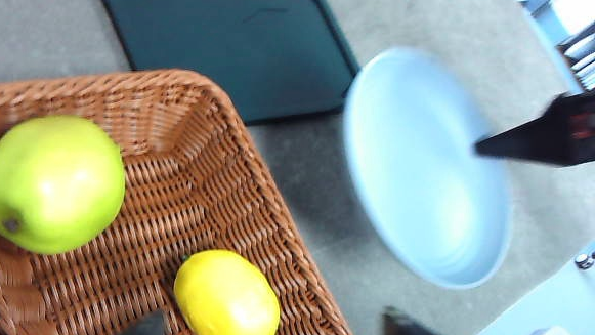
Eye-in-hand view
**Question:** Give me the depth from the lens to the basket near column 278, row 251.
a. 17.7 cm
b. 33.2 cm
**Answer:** b.

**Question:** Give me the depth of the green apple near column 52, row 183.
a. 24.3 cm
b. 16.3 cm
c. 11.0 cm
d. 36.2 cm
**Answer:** a.

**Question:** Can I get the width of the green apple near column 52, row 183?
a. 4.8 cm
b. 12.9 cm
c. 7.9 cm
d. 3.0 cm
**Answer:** c.

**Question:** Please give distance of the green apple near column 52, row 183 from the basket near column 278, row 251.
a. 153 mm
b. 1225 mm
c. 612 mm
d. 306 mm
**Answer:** a.

